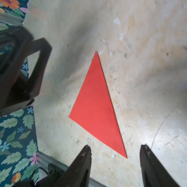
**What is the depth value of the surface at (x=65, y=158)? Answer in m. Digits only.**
0.387

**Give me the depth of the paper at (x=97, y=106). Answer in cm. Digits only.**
23.2

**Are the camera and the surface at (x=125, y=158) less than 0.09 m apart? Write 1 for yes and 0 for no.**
0

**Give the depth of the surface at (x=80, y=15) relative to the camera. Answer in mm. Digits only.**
256

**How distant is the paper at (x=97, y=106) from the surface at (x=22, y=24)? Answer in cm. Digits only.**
79.0

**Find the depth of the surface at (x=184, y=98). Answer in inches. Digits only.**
4.2

